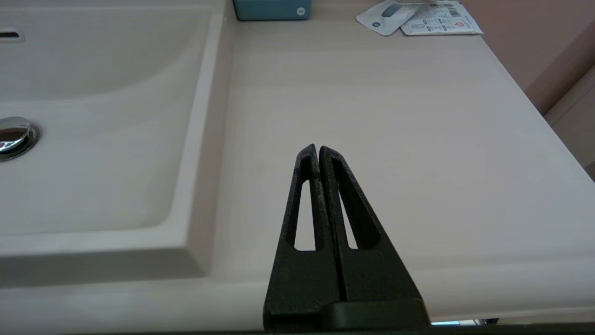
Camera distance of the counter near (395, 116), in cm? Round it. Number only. 35
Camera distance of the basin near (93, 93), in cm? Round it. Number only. 43
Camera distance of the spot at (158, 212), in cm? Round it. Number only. 30
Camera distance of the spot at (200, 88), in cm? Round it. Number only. 30
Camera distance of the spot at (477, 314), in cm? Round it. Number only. 24
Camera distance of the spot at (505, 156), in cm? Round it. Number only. 32
